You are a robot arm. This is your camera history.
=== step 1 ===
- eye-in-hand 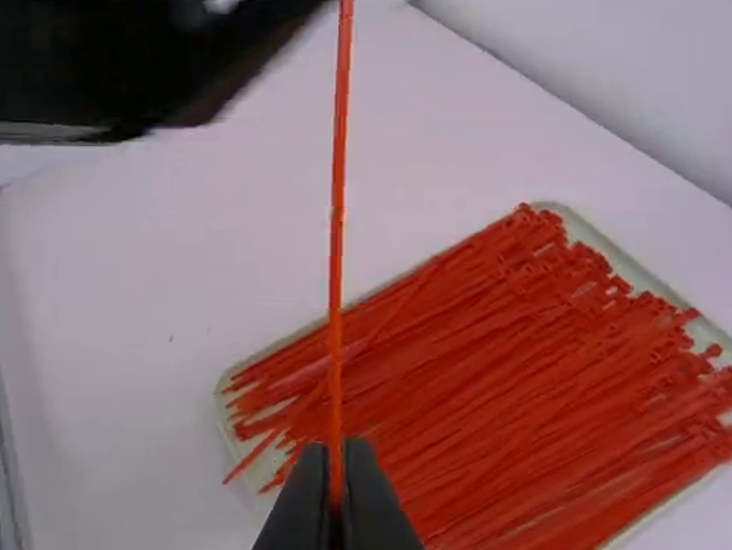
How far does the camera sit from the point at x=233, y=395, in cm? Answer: 47.0 centimetres
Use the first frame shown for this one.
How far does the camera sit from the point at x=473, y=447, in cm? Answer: 42.5 centimetres
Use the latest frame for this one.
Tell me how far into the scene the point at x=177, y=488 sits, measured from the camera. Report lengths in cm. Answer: 42.8 centimetres
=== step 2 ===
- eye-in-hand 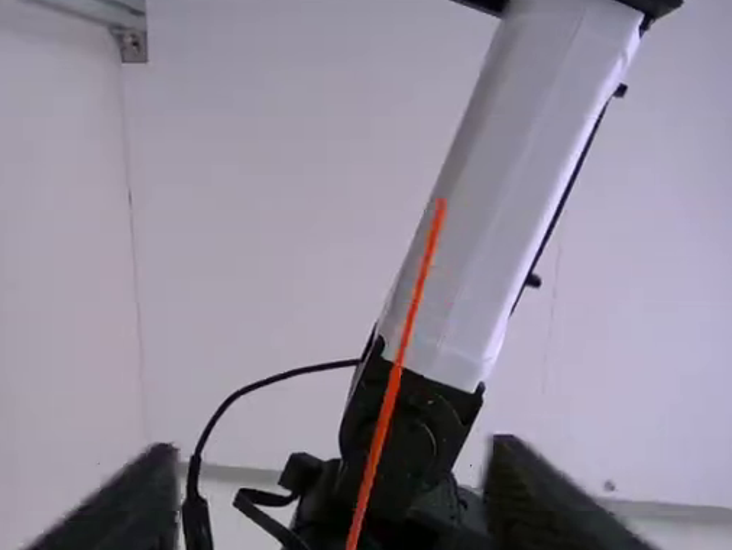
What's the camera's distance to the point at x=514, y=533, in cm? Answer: 8.3 centimetres
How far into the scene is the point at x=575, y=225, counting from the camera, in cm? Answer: 76.6 centimetres
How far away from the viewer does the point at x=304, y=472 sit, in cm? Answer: 33.6 centimetres
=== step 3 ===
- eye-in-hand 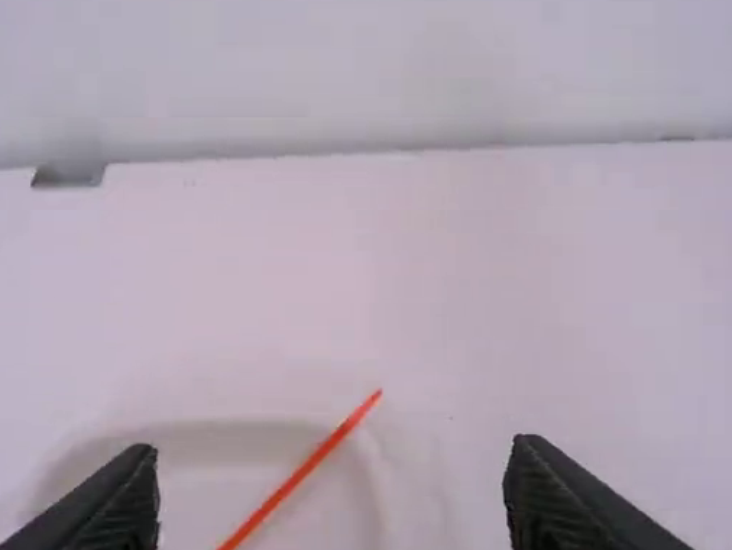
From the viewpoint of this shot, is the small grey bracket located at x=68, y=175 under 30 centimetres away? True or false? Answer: False
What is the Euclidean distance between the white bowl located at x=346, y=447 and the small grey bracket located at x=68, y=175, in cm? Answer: 37.9 centimetres
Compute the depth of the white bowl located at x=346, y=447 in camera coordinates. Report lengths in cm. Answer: 32.5 centimetres
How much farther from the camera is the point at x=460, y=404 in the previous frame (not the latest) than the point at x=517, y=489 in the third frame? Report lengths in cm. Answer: 17.2 centimetres
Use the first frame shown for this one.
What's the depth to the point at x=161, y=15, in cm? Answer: 9.7 centimetres
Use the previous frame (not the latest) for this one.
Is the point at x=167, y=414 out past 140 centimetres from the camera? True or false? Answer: False
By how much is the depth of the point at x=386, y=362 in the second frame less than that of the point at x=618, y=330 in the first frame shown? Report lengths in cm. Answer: 20.6 centimetres
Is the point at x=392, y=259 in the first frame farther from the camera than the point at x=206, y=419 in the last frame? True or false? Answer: True
